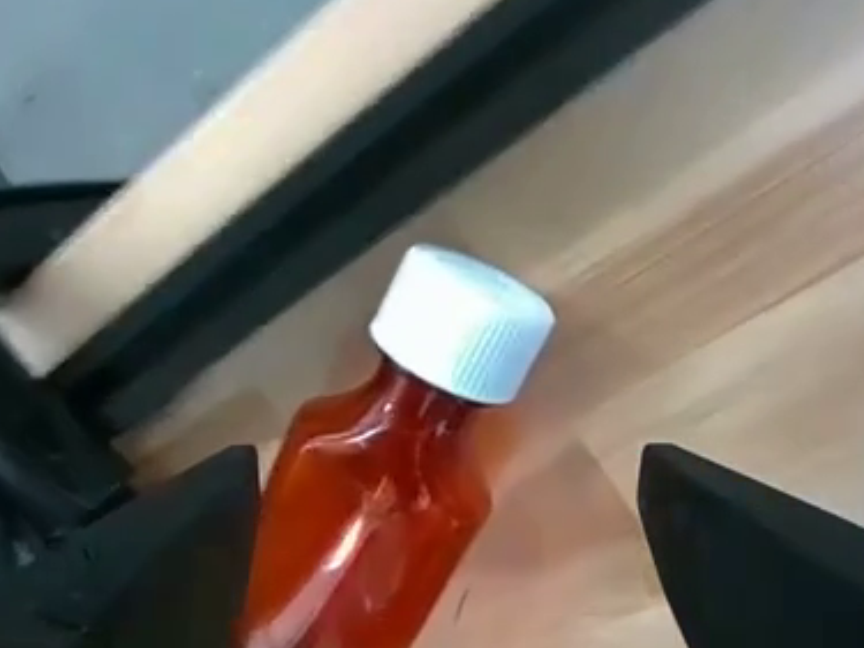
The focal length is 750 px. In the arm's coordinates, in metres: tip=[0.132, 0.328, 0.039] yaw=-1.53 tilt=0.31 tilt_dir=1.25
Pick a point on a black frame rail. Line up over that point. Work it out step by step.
Black frame rail: pixel (402, 174)
Where the gripper would land: (484, 414)
Gap right in the picture ≈ -0.016 m
Gap up in the picture ≈ 0.042 m
Picture right, in the arm's axes = (cos(yaw), sin(yaw)) = (cos(-1.53), sin(-1.53)) = (0.041, -0.999)
Picture up, in the arm's axes = (-sin(yaw), cos(yaw)) = (0.999, 0.041)
Move = gap right × picture right + gap up × picture up = -0.016 × (0.041, -0.999) + 0.042 × (0.999, 0.041) = (0.041, 0.018) m
New position = tip + move = (0.132, 0.328) + (0.041, 0.018) = (0.173, 0.346) m
Length of the move = √(0.041² + 0.018²) = 0.045 m
Lined up already (within 0.02 m)? 0.045 ≥ 0.02, so no
